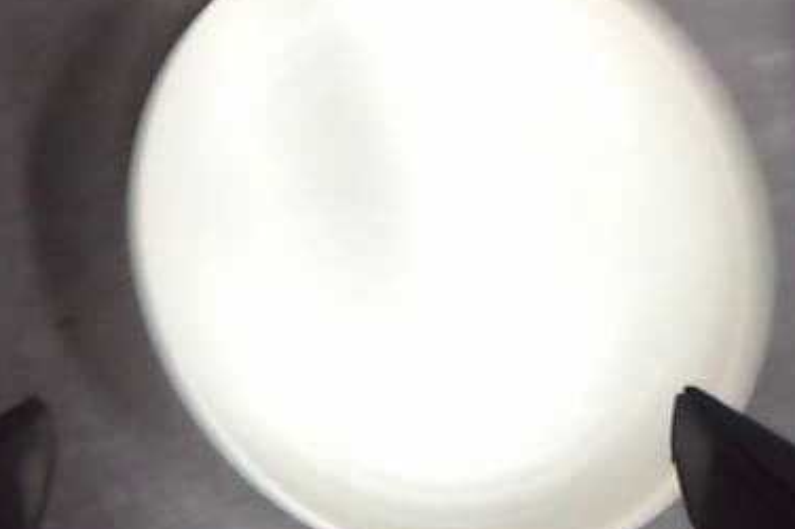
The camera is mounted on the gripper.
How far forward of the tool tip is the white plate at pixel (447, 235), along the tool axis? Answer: 189 millimetres
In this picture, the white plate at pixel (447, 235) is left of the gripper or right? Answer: right
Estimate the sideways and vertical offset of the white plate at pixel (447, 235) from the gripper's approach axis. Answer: 26 millimetres to the right, then 55 millimetres down
